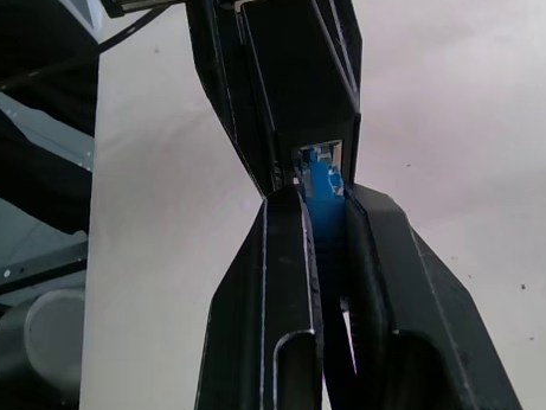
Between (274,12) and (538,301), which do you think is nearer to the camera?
(274,12)

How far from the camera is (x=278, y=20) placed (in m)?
0.103

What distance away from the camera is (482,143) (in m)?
0.214

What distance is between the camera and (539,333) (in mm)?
173

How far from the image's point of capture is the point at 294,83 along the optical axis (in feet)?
0.320

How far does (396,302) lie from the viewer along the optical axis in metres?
0.062

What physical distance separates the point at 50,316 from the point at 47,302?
0.042ft

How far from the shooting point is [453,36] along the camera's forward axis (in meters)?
0.249

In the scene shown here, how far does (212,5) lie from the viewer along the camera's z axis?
11.8 centimetres

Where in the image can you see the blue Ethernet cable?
(319,179)

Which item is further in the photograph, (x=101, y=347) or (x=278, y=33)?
(x=101, y=347)

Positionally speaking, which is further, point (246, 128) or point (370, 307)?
point (246, 128)

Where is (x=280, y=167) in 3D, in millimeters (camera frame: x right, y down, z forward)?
(2, -8, 102)

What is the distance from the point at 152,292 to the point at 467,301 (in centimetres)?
18.7

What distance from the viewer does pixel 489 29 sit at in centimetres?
24.4

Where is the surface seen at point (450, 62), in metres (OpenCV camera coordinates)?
(0.094, -0.076, 0.241)

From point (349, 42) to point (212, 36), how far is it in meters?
0.035

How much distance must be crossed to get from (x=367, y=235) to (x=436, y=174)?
0.154 meters
